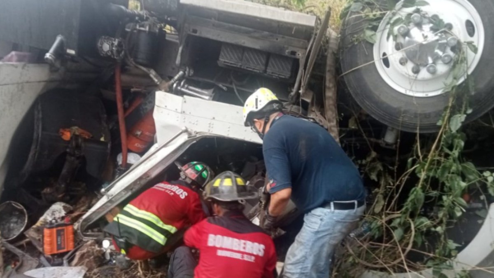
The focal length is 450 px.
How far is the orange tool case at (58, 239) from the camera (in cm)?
371.9
